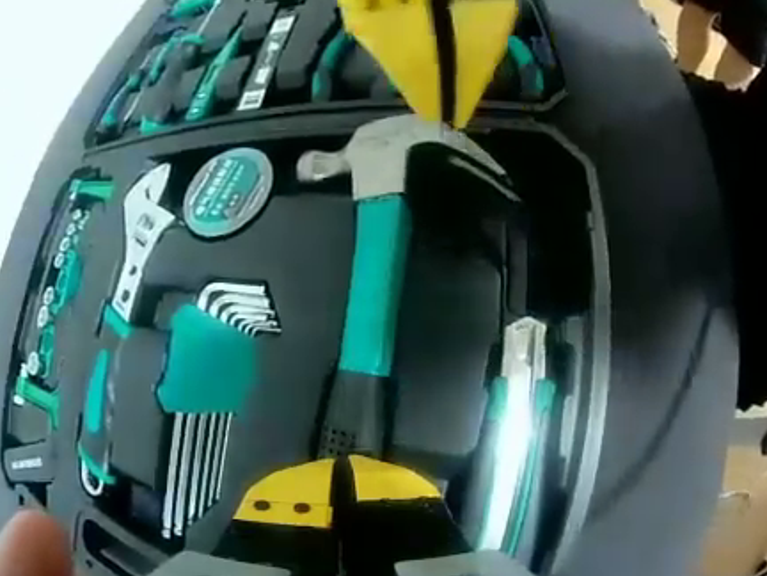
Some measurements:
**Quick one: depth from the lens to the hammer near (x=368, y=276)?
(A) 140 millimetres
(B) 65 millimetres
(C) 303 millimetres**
(A)

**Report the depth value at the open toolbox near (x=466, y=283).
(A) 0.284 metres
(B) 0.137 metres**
(B)

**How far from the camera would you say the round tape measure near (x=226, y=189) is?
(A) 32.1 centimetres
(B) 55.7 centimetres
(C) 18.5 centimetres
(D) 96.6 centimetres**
(C)

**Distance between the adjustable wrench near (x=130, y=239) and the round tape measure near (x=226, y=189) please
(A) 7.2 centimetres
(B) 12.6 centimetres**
(A)

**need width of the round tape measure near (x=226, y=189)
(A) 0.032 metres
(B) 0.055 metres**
(B)

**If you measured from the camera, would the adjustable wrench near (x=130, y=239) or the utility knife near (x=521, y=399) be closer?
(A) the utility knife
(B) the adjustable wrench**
(A)

